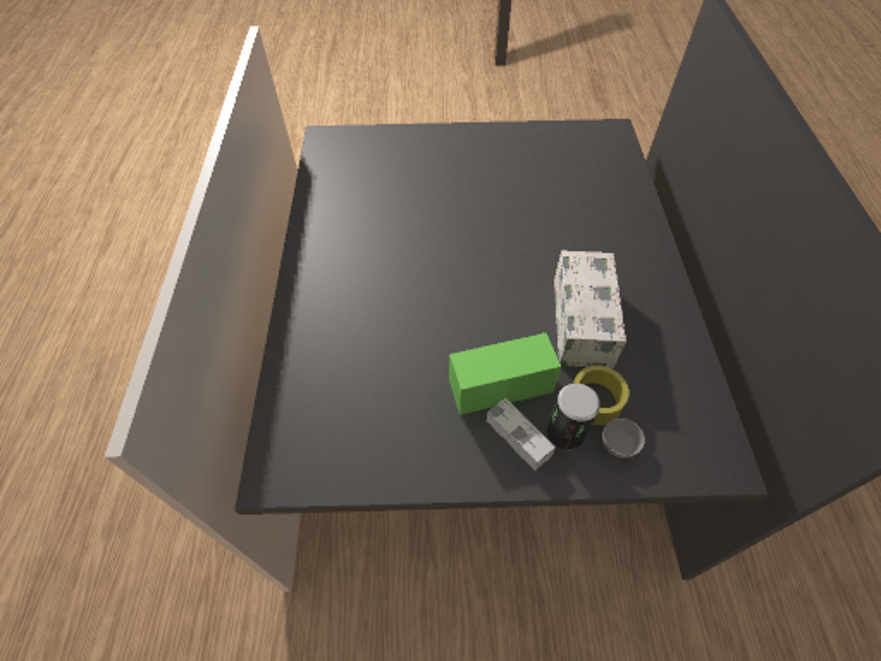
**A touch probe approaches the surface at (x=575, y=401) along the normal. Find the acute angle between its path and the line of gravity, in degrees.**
0

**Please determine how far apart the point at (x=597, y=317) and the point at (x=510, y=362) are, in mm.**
190

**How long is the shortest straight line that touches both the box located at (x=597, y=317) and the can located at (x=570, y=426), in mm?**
105

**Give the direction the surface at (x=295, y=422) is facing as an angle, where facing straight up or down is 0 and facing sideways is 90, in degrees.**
0

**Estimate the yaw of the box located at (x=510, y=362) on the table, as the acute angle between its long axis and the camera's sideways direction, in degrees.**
15

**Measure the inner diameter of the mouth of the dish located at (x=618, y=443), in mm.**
66

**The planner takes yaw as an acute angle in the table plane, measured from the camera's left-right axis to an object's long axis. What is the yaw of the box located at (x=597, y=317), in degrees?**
86

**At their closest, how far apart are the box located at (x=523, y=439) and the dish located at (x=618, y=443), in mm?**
88

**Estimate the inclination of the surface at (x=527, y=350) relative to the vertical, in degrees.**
90

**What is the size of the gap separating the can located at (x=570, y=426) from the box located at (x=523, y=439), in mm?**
17

